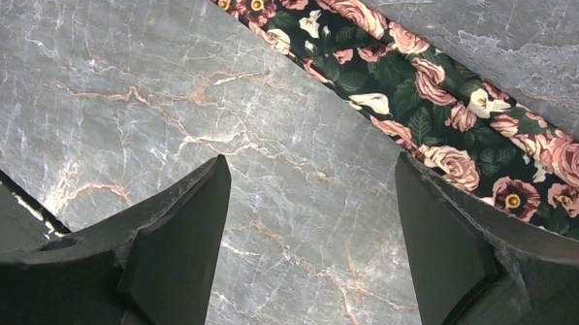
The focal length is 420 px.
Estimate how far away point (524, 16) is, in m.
0.203
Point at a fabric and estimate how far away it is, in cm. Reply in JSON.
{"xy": [491, 146], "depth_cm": 20.8}
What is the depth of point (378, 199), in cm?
23.0
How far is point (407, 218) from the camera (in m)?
0.132
